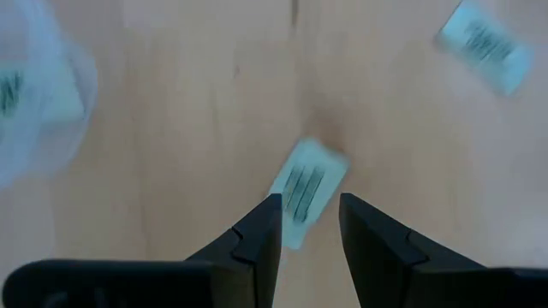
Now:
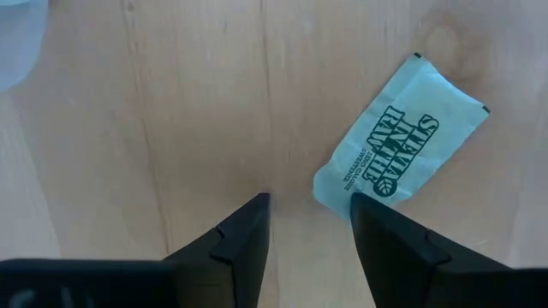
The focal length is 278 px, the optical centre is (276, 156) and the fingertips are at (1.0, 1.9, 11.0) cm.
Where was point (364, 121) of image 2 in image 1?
[282, 174]
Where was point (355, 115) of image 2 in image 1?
[276, 171]
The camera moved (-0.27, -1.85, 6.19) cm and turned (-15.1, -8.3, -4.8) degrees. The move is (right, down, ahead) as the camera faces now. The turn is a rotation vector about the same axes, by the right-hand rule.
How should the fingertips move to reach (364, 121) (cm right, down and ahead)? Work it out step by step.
Same point in image 1: (282, 174)
Lens distortion: small
Corrected for the turn = (282, 174) rotated by (15.1, 8.3, 4.8) degrees = (325, 102)
Parallax in x = 325 - 364 = -39 px
Pixels from centre = 325 - 276 = 49 px
Depth = (focal length * move right - pixels from centre * move ahead) / parallax = (278 * (-0.27) - 49 * 6.19) / (-39) = (-75.06 - 303.31) / (-39) = -378.37 / (-39) = 9.7 cm
Right of the camera = (x - centre x) * depth / focal length = (364 - 276) * 9.7 / 278 = 3.1 cm
Down from the camera = (y - centre y) * depth / focal length = (121 - 156) * 9.7 / 278 = -1.2 cm
From the fingertips = (right, down, depth) - fingertips = (3.1, -1.2, 9.7) - (1.0, 1.9, 11.0) = (2.1, -3.1, -1.3) cm
Between the fingers? no
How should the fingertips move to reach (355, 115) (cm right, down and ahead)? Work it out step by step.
Same point in image 1: (276, 171)
Lens distortion: small
Corrected for the turn = (276, 171) rotated by (15.1, 8.3, 4.8) degrees = (319, 98)
Parallax in x = 319 - 355 = -36 px
Pixels from centre = 319 - 276 = 43 px
Depth = (focal length * move right - pixels from centre * move ahead) / parallax = (278 * (-0.27) - 43 * 6.19) / (-36) = (-75.06 - 266.17) / (-36) = -341.23 / (-36) = 9.5 cm
Right of the camera = (x - centre x) * depth / focal length = (355 - 276) * 9.5 / 278 = 2.7 cm
Down from the camera = (y - centre y) * depth / focal length = (115 - 156) * 9.5 / 278 = -1.4 cm
From the fingertips = (right, down, depth) - fingertips = (2.7, -1.4, 9.5) - (1.0, 1.9, 11.0) = (1.7, -3.3, -1.5) cm
Between the fingers? no
